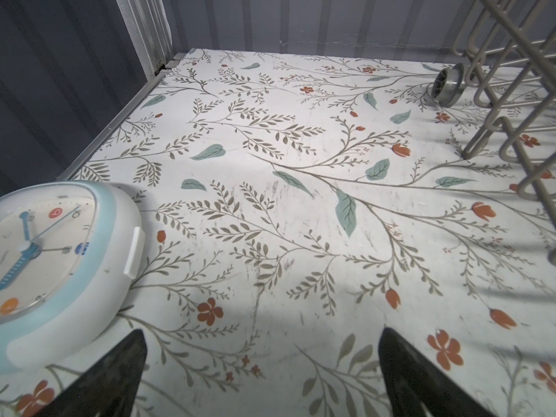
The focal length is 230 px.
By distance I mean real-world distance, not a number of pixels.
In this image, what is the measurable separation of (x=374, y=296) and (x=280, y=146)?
0.461 ft

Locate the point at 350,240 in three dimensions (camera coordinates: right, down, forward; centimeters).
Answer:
(4.9, 2.0, 16.4)

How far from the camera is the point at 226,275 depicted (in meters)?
0.147

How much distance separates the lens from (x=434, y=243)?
0.540 ft

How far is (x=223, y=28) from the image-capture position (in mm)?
361

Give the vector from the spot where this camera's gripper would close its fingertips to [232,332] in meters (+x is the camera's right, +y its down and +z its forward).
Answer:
(-0.018, 0.014, 0.035)

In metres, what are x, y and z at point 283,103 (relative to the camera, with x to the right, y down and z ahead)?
(0.005, -0.111, 0.264)

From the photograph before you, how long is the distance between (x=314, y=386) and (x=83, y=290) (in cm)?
12.1

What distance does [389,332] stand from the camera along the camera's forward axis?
9.2cm

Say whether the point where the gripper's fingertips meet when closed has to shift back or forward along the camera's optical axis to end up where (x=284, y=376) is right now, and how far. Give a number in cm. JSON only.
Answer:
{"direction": "forward", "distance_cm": 2.4}

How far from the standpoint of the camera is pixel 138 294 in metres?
0.138

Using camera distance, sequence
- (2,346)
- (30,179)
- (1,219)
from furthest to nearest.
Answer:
(30,179), (1,219), (2,346)

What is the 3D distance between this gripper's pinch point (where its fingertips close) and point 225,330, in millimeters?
44

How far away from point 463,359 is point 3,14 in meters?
0.421

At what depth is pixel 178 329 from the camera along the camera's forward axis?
12.8 centimetres

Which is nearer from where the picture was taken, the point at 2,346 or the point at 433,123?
the point at 2,346

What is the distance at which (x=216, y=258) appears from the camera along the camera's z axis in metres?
0.154

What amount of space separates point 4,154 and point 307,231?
29.3 centimetres

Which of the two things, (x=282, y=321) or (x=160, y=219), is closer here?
(x=282, y=321)

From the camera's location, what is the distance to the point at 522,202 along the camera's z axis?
0.611ft

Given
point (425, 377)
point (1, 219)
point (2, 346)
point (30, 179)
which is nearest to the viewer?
point (425, 377)

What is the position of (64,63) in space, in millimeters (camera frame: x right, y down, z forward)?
(-245, -155, 250)

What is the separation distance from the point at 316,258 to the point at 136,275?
0.112 m

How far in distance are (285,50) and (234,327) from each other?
15.09 inches

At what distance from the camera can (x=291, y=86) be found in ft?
0.933

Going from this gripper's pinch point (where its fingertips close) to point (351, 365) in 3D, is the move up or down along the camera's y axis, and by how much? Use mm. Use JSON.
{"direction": "down", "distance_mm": 24}

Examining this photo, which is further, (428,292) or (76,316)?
(428,292)
